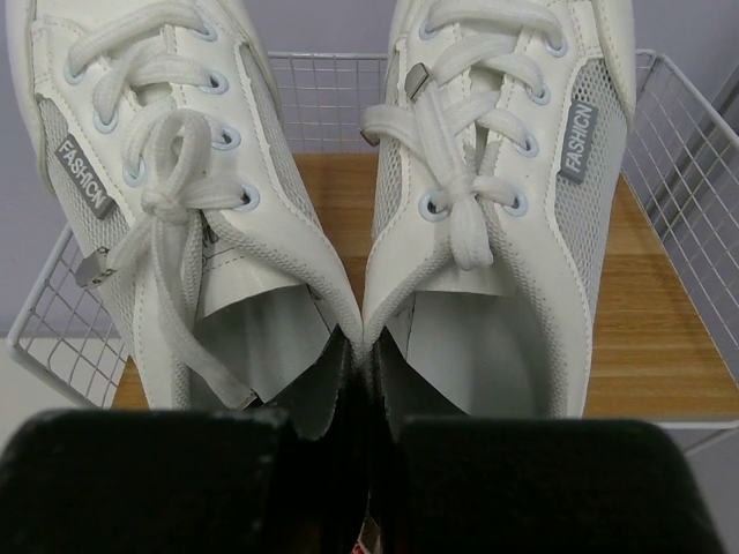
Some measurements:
> How much distance lies between the shoe shelf located at (648, 345) and the spot at (46, 85), point to point?
10.5 inches
> Q: distance between the spot at (208, 260) and the white shoes located at (497, 231)?
3.0 inches
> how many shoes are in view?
There are two shoes in view.
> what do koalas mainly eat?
Koalas mainly eat eucalyptus leaves.
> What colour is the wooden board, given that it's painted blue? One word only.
Brown
> Need depth of the spot at (46, 85) from the camera.
5.2 inches
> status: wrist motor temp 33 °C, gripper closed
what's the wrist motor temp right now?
33 °C
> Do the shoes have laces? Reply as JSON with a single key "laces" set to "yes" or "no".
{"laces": "yes"}
